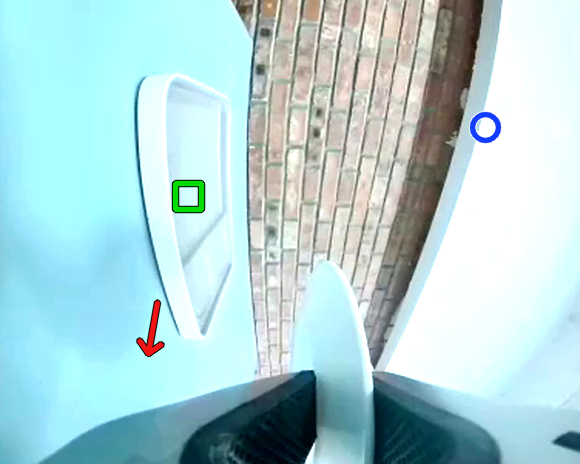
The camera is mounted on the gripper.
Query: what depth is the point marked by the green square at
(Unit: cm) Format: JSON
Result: {"result_cm": 28.6}
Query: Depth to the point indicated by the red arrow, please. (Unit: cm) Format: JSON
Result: {"result_cm": 20.3}
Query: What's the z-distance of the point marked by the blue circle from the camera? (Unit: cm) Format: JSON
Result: {"result_cm": 52.1}
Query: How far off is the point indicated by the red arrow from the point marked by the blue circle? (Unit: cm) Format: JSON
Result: {"result_cm": 88.8}
